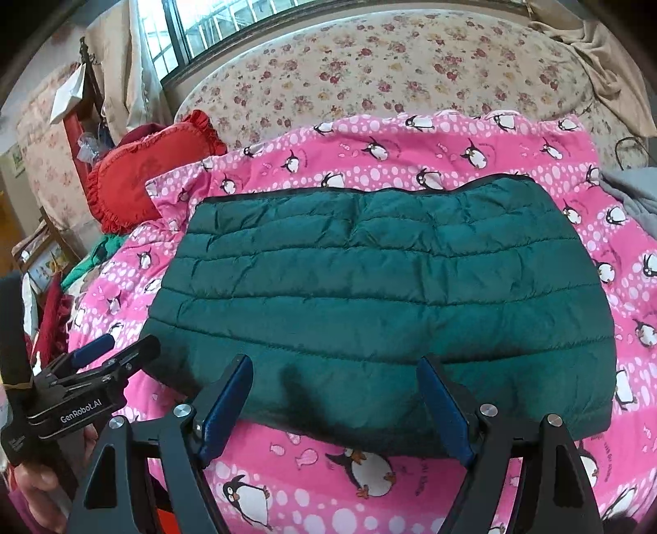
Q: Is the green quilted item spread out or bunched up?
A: It is spread out mostly flat.
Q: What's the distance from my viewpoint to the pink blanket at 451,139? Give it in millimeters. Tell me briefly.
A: The pink blanket at 451,139 has a depth from the camera of 361 mm.
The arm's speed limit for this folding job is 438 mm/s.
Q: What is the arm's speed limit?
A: 438 mm/s
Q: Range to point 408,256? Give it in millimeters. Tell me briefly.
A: Point 408,256 sits 177 mm from the camera.
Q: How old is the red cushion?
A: I can't tell its age from the photo.
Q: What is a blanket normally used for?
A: Keeping warm in bed
